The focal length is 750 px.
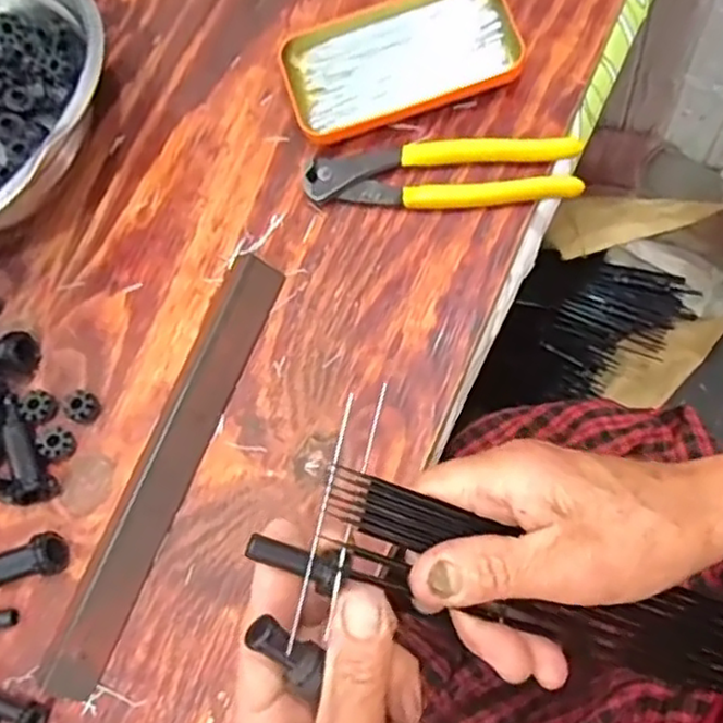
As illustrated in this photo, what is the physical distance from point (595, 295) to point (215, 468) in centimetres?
80.5

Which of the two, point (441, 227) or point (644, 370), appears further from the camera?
point (644, 370)

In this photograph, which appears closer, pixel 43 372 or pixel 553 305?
pixel 43 372

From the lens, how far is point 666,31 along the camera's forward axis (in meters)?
1.055

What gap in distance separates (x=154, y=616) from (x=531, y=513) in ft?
0.809

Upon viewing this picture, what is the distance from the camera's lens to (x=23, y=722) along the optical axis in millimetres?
403

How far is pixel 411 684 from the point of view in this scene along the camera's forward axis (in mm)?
275

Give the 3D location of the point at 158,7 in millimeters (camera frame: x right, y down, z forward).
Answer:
(-136, -239, 551)

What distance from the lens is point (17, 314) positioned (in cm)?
49.5

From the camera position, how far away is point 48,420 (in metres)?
0.461

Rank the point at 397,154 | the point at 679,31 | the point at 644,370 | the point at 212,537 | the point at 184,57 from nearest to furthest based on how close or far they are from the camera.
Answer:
the point at 212,537 → the point at 397,154 → the point at 184,57 → the point at 679,31 → the point at 644,370

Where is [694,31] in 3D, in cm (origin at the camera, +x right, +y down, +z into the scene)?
(45.9, -45.0, 104.1)

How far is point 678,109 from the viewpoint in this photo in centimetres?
117.7

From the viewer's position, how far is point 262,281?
46.2 cm

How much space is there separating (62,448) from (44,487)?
0.083ft

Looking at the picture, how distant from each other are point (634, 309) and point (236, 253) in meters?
0.785

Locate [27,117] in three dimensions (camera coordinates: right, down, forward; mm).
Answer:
(-214, -155, 525)

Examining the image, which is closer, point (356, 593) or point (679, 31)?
point (356, 593)

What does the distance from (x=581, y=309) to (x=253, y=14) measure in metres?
0.713

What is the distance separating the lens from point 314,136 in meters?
0.476

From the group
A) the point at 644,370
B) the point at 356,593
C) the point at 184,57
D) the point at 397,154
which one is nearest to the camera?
the point at 356,593

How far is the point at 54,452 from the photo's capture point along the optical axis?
0.451 metres

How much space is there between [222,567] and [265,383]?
0.355ft
